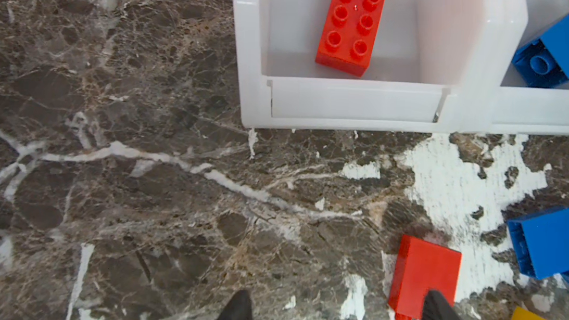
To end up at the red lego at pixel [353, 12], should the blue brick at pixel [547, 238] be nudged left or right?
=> Left
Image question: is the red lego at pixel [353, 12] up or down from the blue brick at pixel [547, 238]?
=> Up
